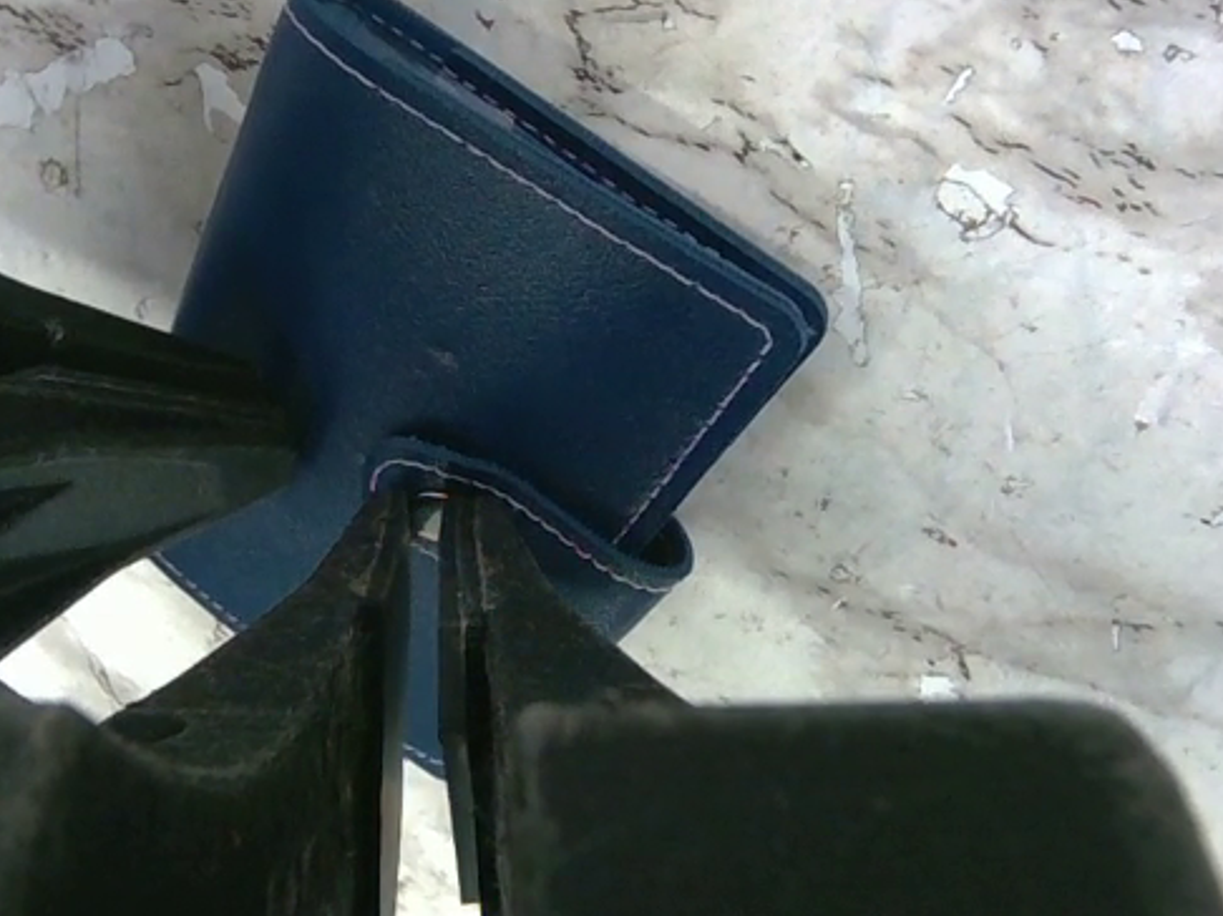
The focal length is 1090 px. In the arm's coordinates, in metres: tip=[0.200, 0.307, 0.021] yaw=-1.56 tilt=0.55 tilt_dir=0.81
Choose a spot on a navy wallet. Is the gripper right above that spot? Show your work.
Navy wallet: at (527, 335)
Spot straight below the gripper: (492, 441)
Error right in the image ~ 0.011 m
Error up in the image ~ 0.027 m
Image right, in the arm's axes = (cos(yaw), sin(yaw)) = (cos(-1.56), sin(-1.56)) = (0.011, -1.000)
Image up, in the arm's axes = (-sin(yaw), cos(yaw)) = (1.000, 0.011)
Move = error right * image right + error up * image up = 0.011 * (0.011, -1.000) + 0.027 * (1.000, 0.011) = (0.027, -0.011) m
New position = tip + move = (0.200, 0.307) + (0.027, -0.011) = (0.227, 0.296) m
Length of the move = sqrt(0.027**2 + (-0.011)**2) = 0.029 m
Lined up (within 0.02 m)? 0.029 >= 0.02, so no
